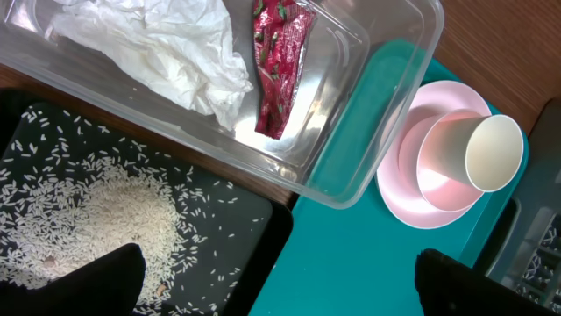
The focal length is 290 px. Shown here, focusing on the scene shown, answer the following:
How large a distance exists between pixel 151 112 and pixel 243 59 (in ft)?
0.332

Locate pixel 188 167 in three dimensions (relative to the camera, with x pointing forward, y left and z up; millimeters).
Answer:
(288, 95, -8)

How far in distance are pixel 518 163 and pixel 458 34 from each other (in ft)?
0.581

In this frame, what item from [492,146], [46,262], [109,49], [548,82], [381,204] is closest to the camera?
[109,49]

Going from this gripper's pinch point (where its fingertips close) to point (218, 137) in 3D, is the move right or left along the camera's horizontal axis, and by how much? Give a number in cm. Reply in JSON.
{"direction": "left", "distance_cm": 6.4}

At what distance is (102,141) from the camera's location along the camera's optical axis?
0.857ft

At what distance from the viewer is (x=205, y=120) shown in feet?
0.922

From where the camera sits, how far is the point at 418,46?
229 millimetres

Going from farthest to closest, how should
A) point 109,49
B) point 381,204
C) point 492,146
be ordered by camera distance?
point 381,204 > point 492,146 > point 109,49

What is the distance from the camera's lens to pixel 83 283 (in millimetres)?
67

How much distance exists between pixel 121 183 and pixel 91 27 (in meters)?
0.136

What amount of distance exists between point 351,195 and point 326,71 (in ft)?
0.485

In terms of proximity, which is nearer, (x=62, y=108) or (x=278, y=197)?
(x=62, y=108)

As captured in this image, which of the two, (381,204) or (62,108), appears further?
(381,204)

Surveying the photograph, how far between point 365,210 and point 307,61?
193mm

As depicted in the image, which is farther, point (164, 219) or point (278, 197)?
point (278, 197)

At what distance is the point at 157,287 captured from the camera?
299 mm

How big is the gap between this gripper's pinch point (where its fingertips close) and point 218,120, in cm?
18.8

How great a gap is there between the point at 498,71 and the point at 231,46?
0.369 meters

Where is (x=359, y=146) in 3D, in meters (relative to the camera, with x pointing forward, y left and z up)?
(0.272, -0.074, 0.012)

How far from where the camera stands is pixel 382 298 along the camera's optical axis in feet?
1.288

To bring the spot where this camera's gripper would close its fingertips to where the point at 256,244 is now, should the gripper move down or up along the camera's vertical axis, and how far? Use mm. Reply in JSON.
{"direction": "down", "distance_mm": 64}

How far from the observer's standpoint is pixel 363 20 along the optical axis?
301 mm

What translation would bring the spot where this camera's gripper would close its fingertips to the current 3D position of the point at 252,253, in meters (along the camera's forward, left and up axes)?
(0.230, 0.033, -0.074)

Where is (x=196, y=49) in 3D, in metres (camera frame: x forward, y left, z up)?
(0.241, 0.073, 0.093)

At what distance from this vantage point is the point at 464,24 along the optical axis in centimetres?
35.9

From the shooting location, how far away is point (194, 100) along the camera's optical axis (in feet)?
0.840
